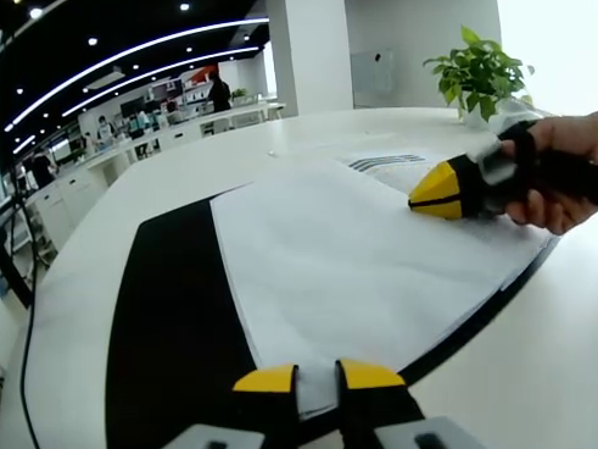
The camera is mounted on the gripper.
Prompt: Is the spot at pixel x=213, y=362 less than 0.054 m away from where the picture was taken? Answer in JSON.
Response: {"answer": false}

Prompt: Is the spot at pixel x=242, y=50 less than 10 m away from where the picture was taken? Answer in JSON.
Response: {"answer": true}

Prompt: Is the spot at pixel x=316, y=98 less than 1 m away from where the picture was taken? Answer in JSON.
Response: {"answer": false}

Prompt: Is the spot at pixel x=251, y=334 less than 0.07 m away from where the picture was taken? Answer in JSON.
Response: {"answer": false}

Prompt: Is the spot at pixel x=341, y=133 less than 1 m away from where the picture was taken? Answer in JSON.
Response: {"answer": true}

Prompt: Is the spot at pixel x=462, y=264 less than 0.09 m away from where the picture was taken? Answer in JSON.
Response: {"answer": false}

